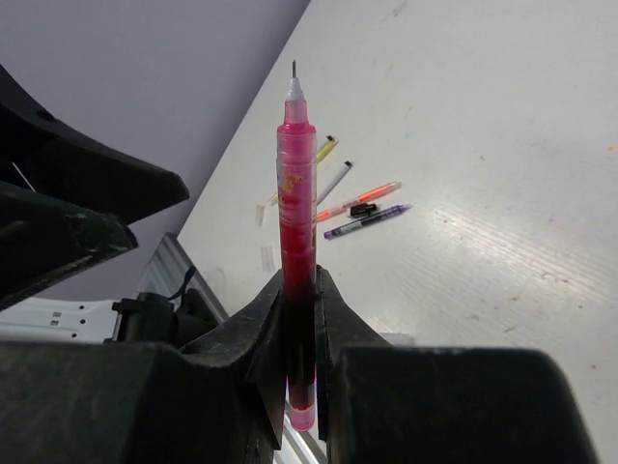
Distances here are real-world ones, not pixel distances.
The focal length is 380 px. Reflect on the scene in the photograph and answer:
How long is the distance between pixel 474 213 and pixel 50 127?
1.155ft

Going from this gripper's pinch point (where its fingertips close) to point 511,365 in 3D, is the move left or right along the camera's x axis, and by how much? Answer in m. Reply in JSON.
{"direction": "right", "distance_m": 0.023}

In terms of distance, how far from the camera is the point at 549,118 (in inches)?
14.18

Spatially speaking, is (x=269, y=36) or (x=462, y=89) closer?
(x=462, y=89)

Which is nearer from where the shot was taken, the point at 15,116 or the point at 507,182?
the point at 15,116

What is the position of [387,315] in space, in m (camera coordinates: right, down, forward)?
(0.077, 0.092, 0.410)

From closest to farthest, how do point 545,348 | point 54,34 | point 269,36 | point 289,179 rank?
point 289,179
point 545,348
point 54,34
point 269,36

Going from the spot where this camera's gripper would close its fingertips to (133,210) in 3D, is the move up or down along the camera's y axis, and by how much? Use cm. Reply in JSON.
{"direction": "up", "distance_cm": 2.8}

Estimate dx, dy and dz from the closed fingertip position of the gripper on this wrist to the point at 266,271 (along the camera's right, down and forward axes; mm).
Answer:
(-68, 42, 414)

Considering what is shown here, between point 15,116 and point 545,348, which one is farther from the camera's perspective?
point 545,348

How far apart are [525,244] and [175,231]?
696mm

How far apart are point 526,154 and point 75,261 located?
379mm

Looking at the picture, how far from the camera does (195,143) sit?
76.5 centimetres

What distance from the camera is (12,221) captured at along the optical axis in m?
0.134

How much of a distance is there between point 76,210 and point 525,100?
1.334ft

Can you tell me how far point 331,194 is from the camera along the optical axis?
0.523 meters

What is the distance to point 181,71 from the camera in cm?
69.4

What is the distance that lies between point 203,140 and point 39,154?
2.033 ft

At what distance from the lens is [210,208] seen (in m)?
0.732

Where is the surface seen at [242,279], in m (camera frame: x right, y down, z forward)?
(-0.116, 0.078, 0.595)

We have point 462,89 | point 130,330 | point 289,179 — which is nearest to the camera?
point 289,179

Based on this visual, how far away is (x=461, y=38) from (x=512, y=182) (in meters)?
0.212

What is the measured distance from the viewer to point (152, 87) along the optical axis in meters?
0.677

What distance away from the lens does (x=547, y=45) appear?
0.385 m

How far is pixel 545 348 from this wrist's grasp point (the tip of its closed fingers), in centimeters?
25.9

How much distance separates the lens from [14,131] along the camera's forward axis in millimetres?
174

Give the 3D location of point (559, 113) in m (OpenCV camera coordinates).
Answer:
(0.230, -0.110, 0.356)
